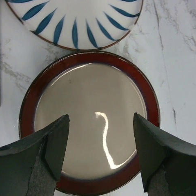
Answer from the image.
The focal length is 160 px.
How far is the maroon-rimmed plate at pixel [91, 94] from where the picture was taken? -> 23.4cm
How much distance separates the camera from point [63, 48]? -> 21.4cm
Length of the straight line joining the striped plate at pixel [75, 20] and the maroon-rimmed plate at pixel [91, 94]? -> 10.9cm
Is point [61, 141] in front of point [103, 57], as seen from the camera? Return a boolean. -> true
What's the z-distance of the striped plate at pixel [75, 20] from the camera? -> 22.9cm
